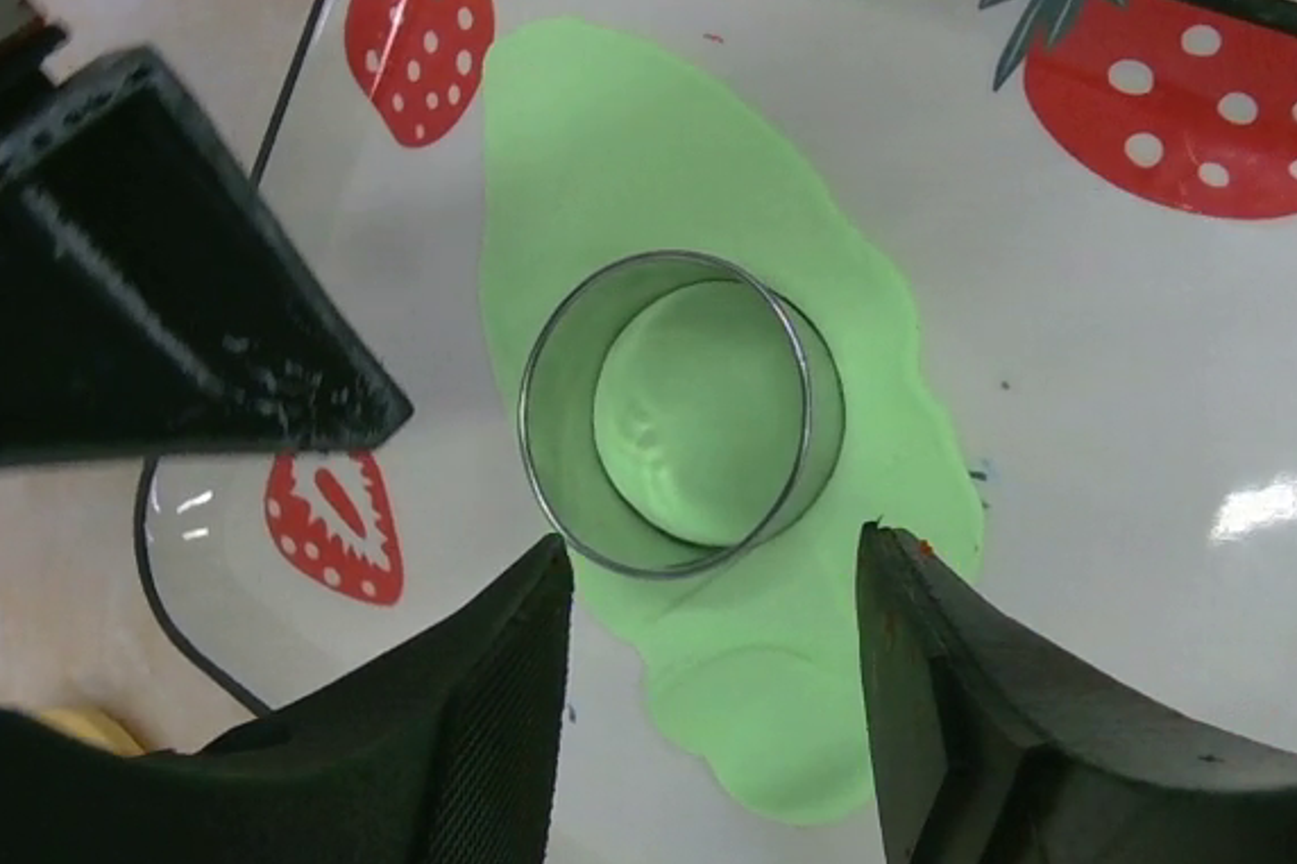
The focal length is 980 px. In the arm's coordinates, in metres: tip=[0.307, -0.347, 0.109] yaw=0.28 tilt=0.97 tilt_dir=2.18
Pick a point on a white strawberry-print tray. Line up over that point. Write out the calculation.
White strawberry-print tray: pixel (1289, 270)
Where the gripper would land: (889, 520)
Error right in the image ≈ 0.082 m
Error up in the image ≈ 0.052 m
Image right, in the arm's axes = (cos(yaw), sin(yaw)) = (cos(0.28), sin(0.28)) = (0.961, 0.276)
Image up, in the arm's axes = (-sin(yaw), cos(yaw)) = (-0.276, 0.961)
Move = error right * image right + error up * image up = 0.082 * (0.961, 0.276) + 0.052 * (-0.276, 0.961) = (0.064, 0.073) m
New position = tip + move = (0.307, -0.347) + (0.064, 0.073) = (0.371, -0.274) m
Distance to move = sqrt(0.064^2 + 0.073^2) = 0.097 m
Lined up before moving (within 0.02 m)? 0.097 >= 0.02, so no
